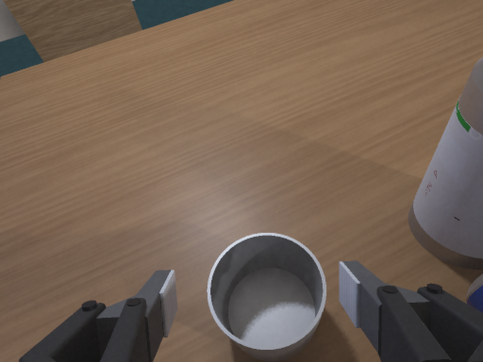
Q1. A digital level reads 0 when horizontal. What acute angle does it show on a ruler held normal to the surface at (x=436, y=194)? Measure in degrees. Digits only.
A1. 0

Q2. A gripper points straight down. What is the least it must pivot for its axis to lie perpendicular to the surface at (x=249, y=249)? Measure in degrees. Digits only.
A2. 86

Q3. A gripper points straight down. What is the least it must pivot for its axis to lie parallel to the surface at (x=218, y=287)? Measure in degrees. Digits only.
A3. 4

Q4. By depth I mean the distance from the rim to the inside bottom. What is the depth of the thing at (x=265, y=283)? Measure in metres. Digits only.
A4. 0.04

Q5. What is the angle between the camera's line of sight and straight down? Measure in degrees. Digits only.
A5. 42

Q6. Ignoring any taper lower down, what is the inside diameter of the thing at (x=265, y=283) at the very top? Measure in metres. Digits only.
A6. 0.06

